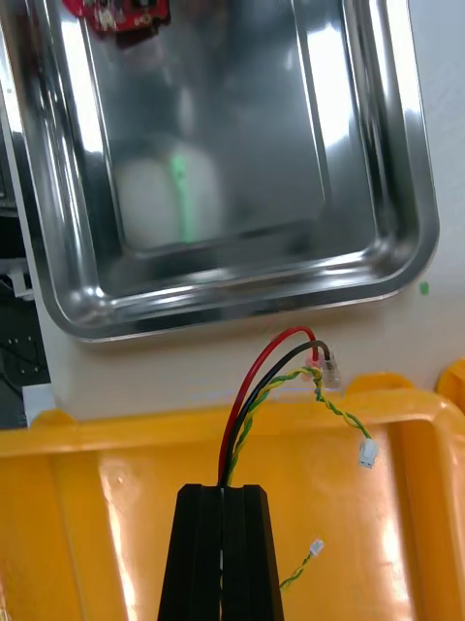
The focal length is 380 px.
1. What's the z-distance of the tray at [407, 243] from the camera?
The tray at [407, 243] sits about 229 mm away.
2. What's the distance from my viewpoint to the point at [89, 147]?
It's 282 mm away.
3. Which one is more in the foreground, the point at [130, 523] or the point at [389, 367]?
The point at [389, 367], it seems.
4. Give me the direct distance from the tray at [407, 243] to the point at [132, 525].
roughly 289 mm
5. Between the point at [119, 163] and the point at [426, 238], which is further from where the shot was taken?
The point at [119, 163] lies farther out.
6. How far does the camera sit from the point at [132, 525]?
About 301 mm.
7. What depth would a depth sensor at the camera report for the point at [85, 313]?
Somewhere near 281 mm.
